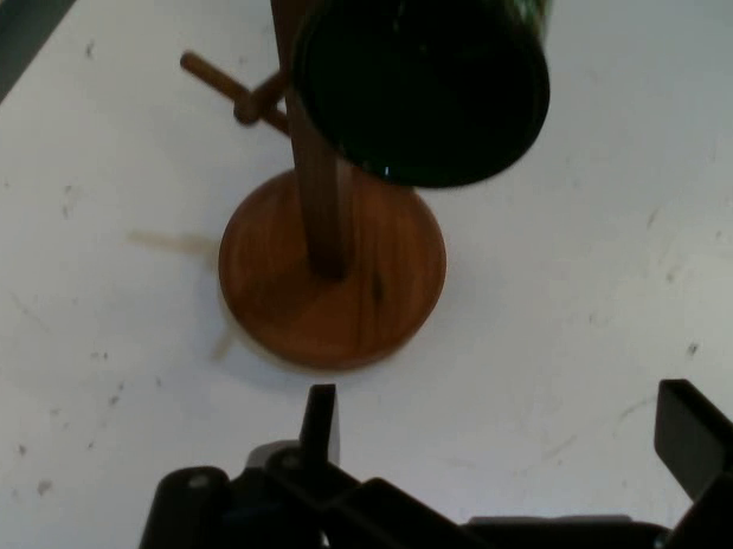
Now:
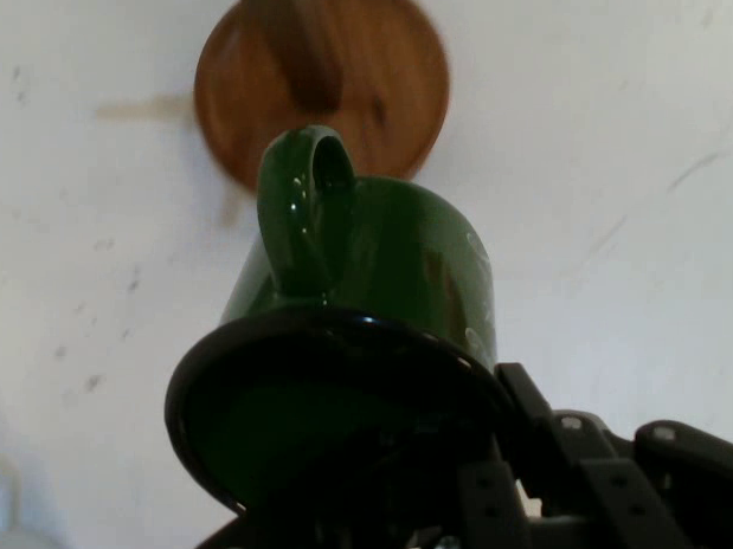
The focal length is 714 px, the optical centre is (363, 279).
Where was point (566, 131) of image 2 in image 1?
[539, 345]
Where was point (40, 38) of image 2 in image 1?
[99, 166]
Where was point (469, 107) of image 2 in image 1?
[459, 305]
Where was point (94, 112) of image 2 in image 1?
[127, 237]
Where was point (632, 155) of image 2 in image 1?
[594, 379]
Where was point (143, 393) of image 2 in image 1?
[93, 504]
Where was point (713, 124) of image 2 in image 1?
[667, 368]
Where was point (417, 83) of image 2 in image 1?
[418, 275]
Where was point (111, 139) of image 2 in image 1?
[136, 262]
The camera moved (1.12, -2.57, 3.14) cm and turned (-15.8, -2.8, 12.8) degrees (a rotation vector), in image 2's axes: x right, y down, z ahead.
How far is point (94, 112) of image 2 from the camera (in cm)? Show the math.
Match in image 1: (127, 237)
Lens distortion: small
Corrected for the turn = (127, 237) rotated by (15.8, 2.8, -12.8) degrees = (129, 88)
Parallax in x = 129 - 94 = 35 px
Pixels from centre = 129 - 363 = -234 px
Depth = (focal length * move right - pixels from centre * move ahead) / parallax = (714 * 1.12 - (-234) * 3.14) / 35 = (799.68 - (-734.76)) / 35 = 1534.44 / 35 = 43.8 cm
